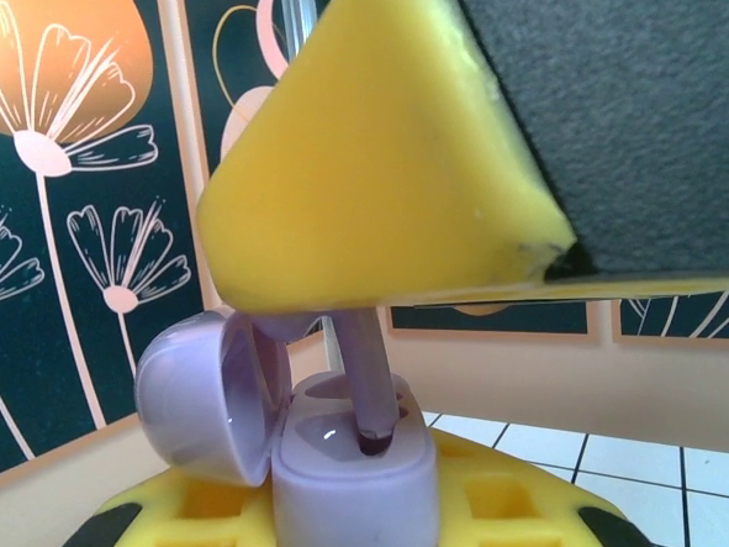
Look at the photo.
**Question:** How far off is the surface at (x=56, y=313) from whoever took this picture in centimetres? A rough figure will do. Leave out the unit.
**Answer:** 49

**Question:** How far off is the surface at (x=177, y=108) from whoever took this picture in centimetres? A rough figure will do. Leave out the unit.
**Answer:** 62

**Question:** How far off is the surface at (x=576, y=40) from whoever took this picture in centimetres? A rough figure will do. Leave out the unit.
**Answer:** 4

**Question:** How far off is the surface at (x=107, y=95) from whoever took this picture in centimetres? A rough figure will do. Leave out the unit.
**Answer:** 55

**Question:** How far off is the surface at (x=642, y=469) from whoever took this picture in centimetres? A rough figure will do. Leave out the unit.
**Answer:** 54

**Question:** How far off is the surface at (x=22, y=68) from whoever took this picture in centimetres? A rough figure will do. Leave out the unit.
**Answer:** 47

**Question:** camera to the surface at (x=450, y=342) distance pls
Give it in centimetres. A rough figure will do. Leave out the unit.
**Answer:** 79

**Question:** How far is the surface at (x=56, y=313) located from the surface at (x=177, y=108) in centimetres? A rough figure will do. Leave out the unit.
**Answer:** 30

